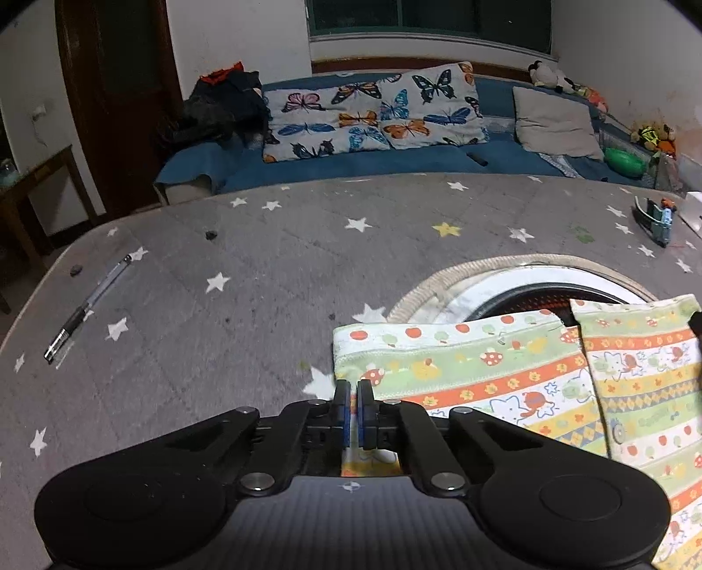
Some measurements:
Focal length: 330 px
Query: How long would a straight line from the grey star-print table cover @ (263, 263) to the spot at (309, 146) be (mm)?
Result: about 1314 mm
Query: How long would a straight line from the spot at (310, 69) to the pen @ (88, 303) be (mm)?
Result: about 1812 mm
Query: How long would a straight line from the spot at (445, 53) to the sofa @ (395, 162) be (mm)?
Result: about 1380 mm
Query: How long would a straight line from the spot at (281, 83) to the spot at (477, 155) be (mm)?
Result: about 1086 mm
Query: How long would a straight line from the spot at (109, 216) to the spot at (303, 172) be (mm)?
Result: about 1751 mm
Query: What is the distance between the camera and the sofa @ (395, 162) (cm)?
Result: about 127.7 cm
